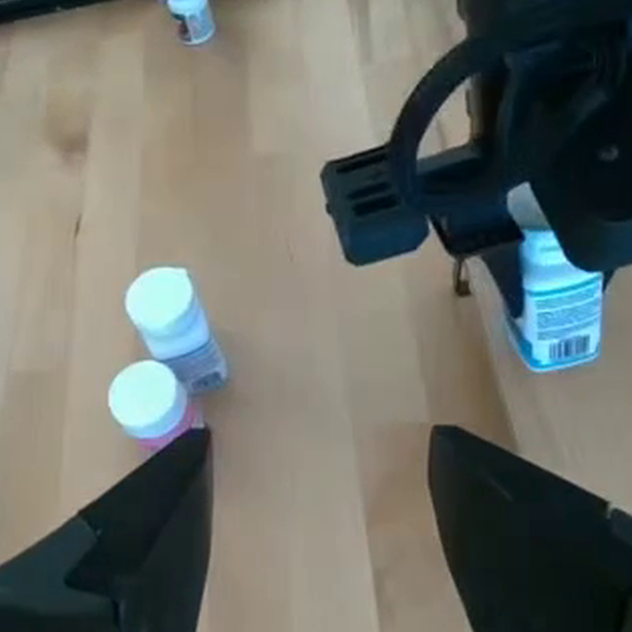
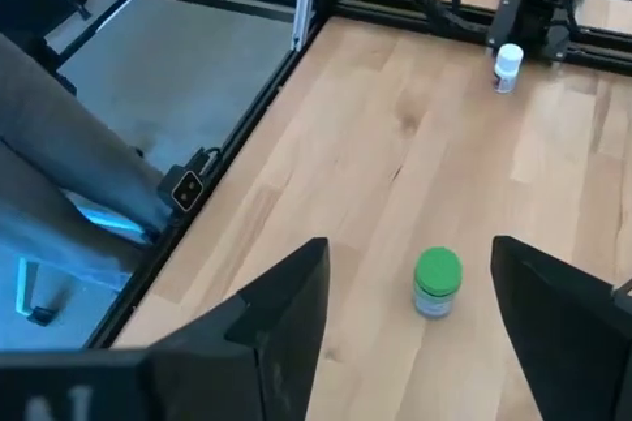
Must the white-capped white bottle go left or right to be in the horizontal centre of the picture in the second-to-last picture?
right
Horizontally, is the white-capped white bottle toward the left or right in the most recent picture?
right
